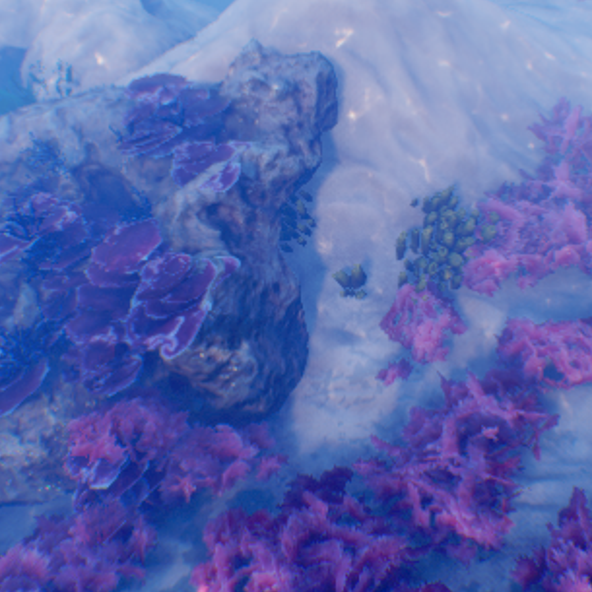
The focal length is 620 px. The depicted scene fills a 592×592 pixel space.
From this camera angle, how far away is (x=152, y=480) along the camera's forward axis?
7.30m

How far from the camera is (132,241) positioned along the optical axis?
25.5ft

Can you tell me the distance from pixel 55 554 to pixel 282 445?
8.61 ft

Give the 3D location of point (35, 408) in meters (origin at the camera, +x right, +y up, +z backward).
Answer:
(-3.08, -1.29, -7.86)

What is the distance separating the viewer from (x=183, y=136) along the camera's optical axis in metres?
9.06

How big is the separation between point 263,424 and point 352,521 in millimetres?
1642

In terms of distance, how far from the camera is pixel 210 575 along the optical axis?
6.07 m

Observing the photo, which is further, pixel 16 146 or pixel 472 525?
pixel 16 146

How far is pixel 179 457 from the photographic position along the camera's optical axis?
24.3ft

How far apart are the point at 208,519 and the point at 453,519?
8.82 feet

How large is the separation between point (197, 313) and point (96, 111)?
4.64 m

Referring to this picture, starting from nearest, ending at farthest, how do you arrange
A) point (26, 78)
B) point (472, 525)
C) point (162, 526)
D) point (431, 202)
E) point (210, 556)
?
point (472, 525), point (210, 556), point (162, 526), point (431, 202), point (26, 78)

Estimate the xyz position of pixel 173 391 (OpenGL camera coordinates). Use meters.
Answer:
(-1.45, -1.10, -7.79)

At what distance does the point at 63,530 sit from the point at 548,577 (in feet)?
16.1

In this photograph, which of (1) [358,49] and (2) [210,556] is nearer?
(2) [210,556]

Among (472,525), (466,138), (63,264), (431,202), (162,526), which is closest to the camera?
(472,525)

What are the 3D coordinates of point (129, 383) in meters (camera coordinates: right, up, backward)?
(-1.87, -0.94, -7.37)

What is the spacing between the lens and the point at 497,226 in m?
9.38

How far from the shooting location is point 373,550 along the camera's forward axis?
5.87m

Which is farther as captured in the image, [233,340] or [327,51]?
[327,51]

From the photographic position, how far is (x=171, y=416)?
7.24m

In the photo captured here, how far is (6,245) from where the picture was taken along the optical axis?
8000 mm

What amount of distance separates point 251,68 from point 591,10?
9.92 metres
